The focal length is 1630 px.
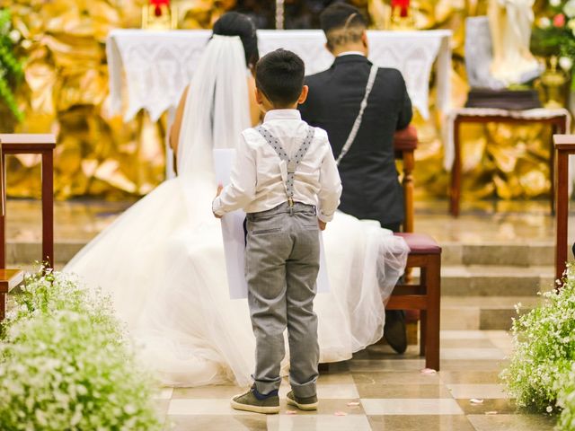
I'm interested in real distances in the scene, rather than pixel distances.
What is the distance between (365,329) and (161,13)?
5.37 metres

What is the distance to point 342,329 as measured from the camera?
7743 millimetres

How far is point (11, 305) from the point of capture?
8.11 meters

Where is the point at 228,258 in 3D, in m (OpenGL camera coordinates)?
(-0.24, -0.18, -6.75)

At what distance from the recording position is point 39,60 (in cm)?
1444

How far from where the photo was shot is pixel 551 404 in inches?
263

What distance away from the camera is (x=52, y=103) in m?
14.4

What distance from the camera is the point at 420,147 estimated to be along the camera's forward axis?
14.5m

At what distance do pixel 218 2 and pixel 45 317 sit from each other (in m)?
8.96

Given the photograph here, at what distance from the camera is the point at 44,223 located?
737 centimetres

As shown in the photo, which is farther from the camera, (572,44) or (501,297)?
(572,44)

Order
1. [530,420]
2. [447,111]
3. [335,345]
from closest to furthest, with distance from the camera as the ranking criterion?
[530,420]
[335,345]
[447,111]

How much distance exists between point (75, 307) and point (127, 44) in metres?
5.65

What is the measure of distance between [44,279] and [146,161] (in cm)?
791

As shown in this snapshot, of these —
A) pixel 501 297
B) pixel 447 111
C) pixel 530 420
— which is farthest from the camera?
pixel 447 111

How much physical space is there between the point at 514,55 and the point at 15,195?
4.53 meters

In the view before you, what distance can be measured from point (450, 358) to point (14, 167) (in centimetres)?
691

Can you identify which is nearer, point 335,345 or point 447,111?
point 335,345

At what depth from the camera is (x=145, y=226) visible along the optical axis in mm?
8614

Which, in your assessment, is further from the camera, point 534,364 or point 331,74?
point 331,74

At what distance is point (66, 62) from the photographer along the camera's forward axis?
14.4 metres

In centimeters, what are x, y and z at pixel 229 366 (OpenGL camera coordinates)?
(-27, -69, -746)

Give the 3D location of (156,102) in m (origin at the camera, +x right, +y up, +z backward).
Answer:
(-0.94, 0.81, -11.69)
